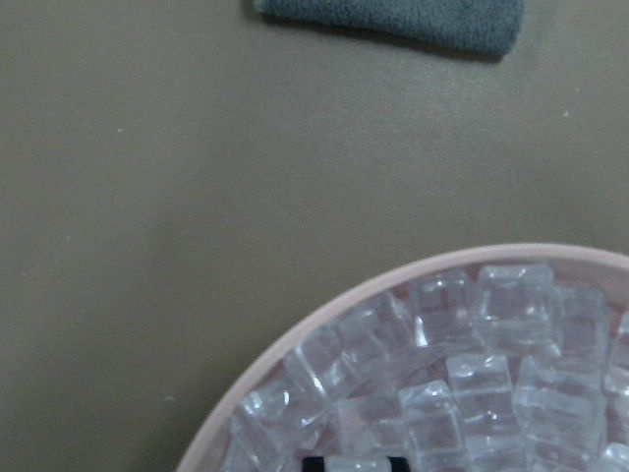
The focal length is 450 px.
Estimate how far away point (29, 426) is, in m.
0.202
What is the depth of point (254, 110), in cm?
21.0
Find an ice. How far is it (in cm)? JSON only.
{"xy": [479, 381], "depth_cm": 16.0}
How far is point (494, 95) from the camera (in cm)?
21.8
